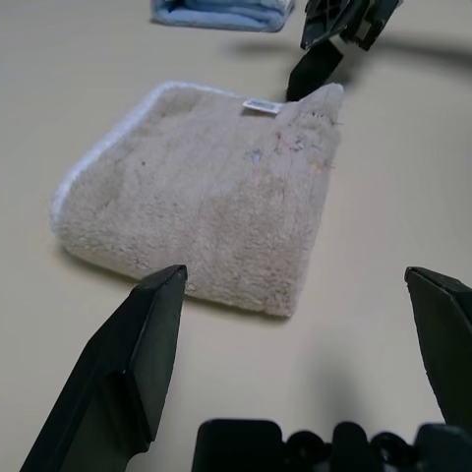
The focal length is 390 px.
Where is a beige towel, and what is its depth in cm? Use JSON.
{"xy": [204, 182], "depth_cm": 23.9}
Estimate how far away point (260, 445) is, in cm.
6.3
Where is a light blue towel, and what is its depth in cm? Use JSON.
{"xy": [243, 15], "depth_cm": 47.7}
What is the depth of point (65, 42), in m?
0.46
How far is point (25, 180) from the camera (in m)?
0.28
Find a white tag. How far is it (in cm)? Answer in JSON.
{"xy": [261, 105], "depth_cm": 30.1}
